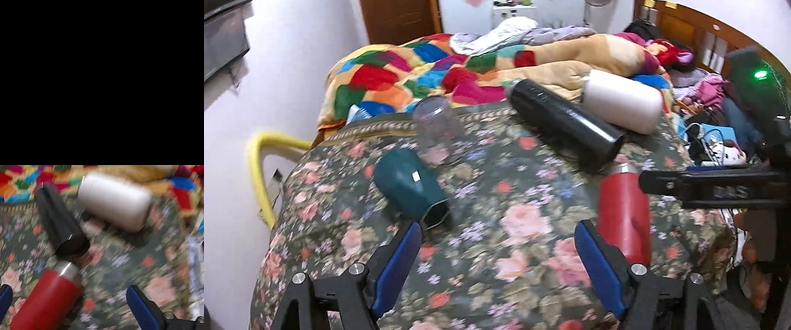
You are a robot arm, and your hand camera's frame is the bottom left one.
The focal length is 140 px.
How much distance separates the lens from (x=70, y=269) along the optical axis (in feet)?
0.57

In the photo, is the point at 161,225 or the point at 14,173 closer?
the point at 161,225

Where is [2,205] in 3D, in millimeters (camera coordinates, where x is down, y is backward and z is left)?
(-186, -453, 412)

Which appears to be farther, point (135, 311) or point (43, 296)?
point (43, 296)

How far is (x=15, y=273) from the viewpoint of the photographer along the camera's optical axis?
0.23 metres

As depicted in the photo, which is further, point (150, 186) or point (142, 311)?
point (150, 186)

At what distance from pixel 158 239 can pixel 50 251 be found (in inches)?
8.36

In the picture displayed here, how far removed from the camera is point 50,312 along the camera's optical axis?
141mm

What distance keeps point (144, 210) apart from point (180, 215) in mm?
221

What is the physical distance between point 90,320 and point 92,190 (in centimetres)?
22.0

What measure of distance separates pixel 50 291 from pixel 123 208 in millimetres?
168

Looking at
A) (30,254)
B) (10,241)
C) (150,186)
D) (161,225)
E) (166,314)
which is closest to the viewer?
(166,314)

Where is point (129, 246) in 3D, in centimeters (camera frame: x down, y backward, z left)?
(-0.1, -25.1, -5.1)

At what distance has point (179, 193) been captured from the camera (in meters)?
0.46

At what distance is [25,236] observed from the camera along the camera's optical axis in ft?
0.90

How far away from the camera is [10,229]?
29.1cm

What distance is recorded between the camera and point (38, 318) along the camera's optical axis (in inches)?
5.19

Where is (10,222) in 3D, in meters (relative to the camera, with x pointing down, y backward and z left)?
(-0.070, -0.306, 0.242)

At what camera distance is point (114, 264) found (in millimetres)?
233

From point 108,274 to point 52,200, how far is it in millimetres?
174

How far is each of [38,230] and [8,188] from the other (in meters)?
0.48

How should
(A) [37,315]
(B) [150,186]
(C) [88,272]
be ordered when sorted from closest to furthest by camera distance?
(A) [37,315] → (C) [88,272] → (B) [150,186]

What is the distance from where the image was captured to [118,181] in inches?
9.09
